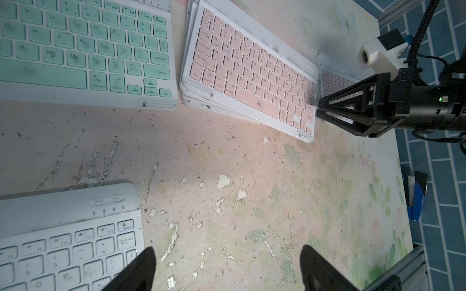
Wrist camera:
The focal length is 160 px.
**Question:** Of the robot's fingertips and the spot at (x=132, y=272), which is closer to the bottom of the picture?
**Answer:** the spot at (x=132, y=272)

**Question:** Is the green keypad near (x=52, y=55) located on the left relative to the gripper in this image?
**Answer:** yep

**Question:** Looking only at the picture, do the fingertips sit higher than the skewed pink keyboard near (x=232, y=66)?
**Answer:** nope

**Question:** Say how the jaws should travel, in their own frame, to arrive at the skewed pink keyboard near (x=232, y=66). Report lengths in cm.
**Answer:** 0.4 right; 8.4 up; 19.5 forward

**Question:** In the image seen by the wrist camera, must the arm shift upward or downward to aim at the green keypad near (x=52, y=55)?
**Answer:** up

